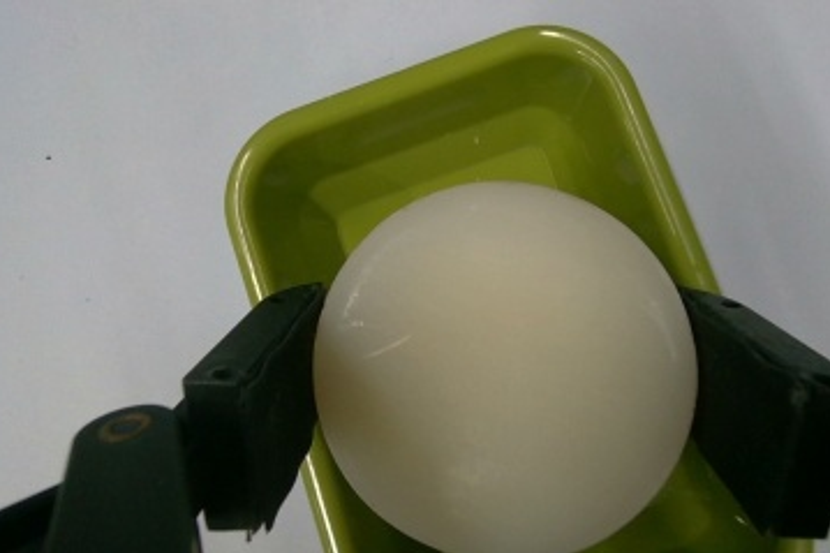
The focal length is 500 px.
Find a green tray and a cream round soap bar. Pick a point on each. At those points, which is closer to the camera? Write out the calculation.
Green tray: pixel (519, 109), depth ≈ 12.4 cm
Cream round soap bar: pixel (505, 378), depth ≈ 7.5 cm
Depths: 7.5 < 12.4
Closer: cream round soap bar
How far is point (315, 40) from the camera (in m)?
0.15
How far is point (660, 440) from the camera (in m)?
0.08
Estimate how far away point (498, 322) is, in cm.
7.5
